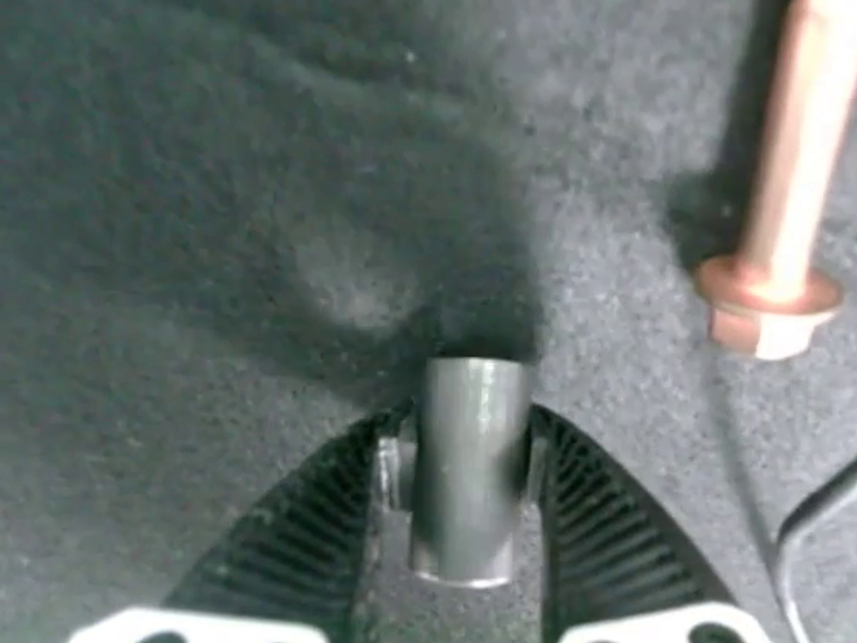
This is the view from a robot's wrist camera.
(1) Tell me how far into the scene the short grey sleeve sits, measured from the camera. Round it. Use a full sentence.
Solution: Looking through the camera, the short grey sleeve is about 12 cm away.
(2) What does the short grey sleeve measure across? Round it. Tell me briefly.
Solution: In reality, the short grey sleeve is 2 cm wide.
(3) How far into the scene is the copper bolt, counting from the camera? Round it. Use a full sentence.
Solution: In this image, the depth of the copper bolt is roughly 11 cm.
(4) Roughly how far is the copper bolt at (796, 122) from the short grey sleeve at (468, 489) in the actual scene? Round it. Use a full sentence.
Solution: The real-world distance between the copper bolt and the short grey sleeve is approximately 8 cm.
(5) Estimate the actual length of the short grey sleeve. Round it. Use a full sentence.
Solution: Taking its longest dimension, the short grey sleeve measures about 4 cm.
